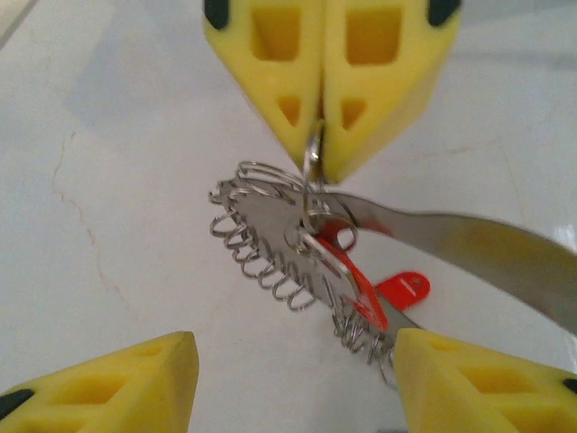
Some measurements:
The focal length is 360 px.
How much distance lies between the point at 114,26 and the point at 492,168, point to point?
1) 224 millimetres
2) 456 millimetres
2
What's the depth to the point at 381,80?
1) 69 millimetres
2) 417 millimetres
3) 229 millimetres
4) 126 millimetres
1
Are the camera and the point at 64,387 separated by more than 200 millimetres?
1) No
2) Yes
1
